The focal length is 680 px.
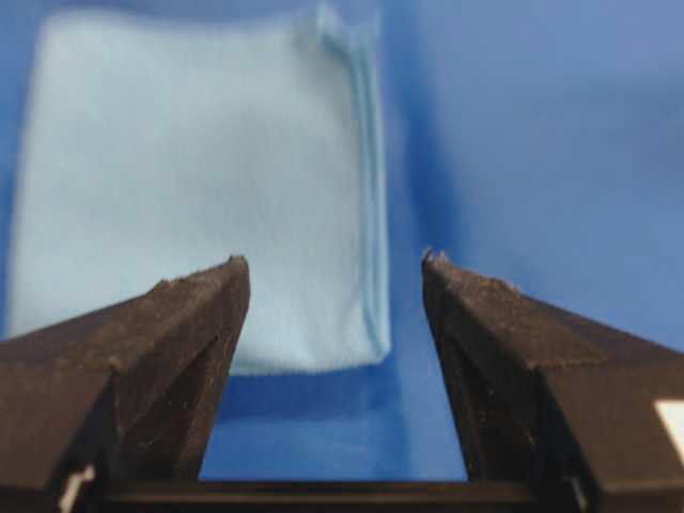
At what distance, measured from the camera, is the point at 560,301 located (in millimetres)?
268

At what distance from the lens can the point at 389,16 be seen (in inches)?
12.14

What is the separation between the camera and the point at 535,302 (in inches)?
4.86

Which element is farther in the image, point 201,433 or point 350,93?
point 350,93

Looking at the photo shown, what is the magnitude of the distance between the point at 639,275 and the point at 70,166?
239 mm

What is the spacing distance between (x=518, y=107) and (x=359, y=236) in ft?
0.304

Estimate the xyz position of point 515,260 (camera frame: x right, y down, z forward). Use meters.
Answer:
(0.075, 0.003, 0.274)

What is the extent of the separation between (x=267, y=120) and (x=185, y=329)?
0.185 m

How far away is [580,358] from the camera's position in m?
0.096

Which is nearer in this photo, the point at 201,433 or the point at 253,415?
the point at 201,433

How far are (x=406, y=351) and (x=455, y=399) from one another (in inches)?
4.98

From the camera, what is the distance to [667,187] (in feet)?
0.923

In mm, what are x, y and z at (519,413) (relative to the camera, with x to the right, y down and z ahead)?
(28, 24, 100)

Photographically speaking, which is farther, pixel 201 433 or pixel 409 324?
pixel 409 324

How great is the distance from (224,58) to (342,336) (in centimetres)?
13.5

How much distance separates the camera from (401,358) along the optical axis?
26.4 cm

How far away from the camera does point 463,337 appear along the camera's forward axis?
13.1cm

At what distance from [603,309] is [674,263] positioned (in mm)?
36

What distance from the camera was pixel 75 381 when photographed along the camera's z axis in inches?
3.54

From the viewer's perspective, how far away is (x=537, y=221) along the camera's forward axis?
279mm

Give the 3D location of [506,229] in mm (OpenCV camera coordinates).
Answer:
(72, -9, 278)
